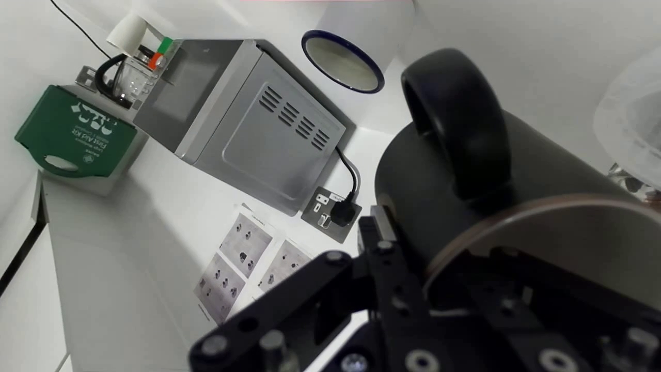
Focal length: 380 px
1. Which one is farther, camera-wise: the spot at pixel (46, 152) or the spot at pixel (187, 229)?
the spot at pixel (46, 152)
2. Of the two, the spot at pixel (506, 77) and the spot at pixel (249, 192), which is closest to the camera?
the spot at pixel (506, 77)
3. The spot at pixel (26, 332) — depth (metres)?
0.701 m
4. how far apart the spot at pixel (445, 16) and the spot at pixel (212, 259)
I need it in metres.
0.712 m
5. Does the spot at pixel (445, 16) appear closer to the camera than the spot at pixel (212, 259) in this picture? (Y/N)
Y
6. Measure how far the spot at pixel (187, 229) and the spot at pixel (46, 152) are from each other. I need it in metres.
0.588 m
